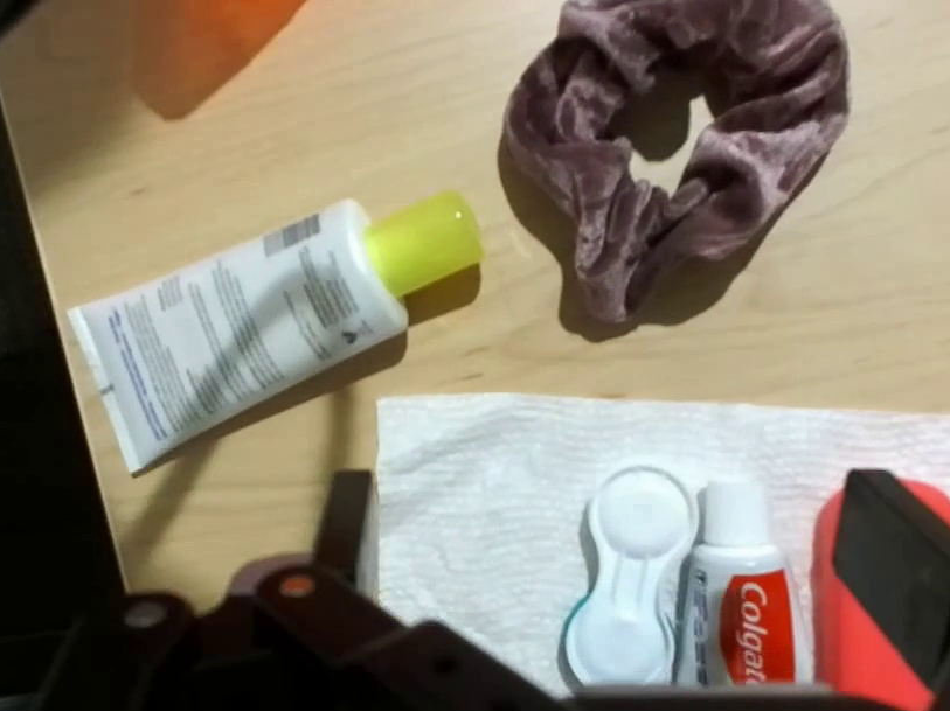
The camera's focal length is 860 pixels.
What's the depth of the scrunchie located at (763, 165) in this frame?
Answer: 22 cm
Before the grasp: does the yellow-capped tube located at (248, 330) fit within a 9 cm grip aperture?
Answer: yep
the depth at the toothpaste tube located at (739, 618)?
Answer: 23 cm
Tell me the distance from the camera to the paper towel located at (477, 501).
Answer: 25 cm
